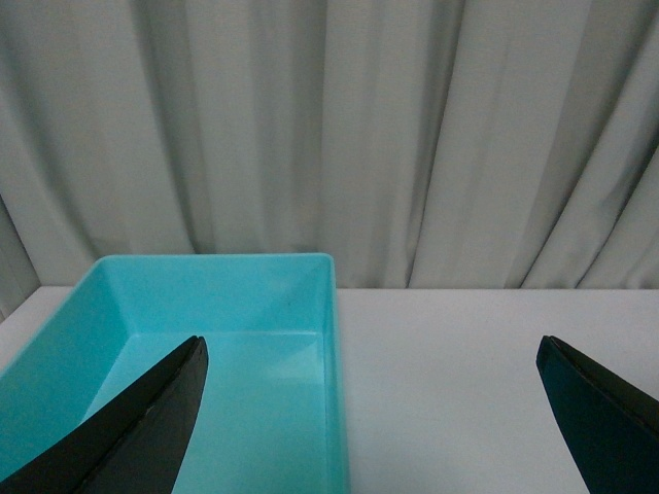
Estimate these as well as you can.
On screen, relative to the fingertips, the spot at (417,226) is higher.
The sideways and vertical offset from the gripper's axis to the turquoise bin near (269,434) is 6.1cm to the left and 24.8cm down.
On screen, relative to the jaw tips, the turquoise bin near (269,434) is lower.
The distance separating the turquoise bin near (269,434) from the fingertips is 29.8cm.
